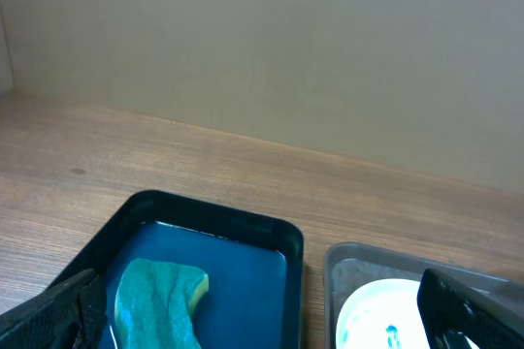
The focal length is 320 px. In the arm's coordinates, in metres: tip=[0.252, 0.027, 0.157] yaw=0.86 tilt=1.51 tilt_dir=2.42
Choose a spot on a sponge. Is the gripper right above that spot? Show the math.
Sponge: pixel (160, 300)
Where the gripper would land: below the picture
Error right in the picture ≈ -0.053 m
Error up in the picture ≈ 0.094 m
Picture right, in the arm's axes = (cos(yaw), sin(yaw)) = (cos(0.86), sin(0.86)) = (0.652, 0.758)
Picture up, in the arm's axes = (-sin(yaw), cos(yaw)) = (-0.758, 0.652)
Move = error right · picture right + error up · picture up = -0.053 · (0.652, 0.758) + 0.094 · (-0.758, 0.652) = (-0.106, 0.021) m
Goal = tip + move = (0.252, 0.027) + (-0.106, 0.021) = (0.146, 0.048) m
Length of the move = √((-0.106)² + 0.021²) = 0.108 m
Lined up (within 0.02 m)? 0.108 ≥ 0.02, so no
